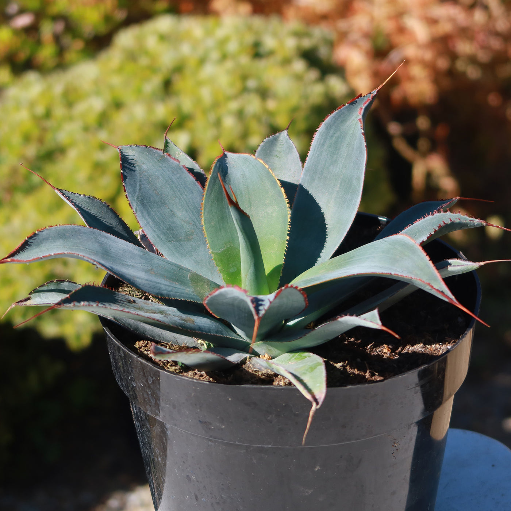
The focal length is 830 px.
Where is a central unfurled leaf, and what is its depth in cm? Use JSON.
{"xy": [328, 188], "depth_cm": 54.5}
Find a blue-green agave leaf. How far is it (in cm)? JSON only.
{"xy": [151, 314], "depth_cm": 47.3}
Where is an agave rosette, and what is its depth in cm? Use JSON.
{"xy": [248, 250], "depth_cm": 50.3}
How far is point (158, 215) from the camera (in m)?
0.544
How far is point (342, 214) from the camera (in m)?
0.540
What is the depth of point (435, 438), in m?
0.514
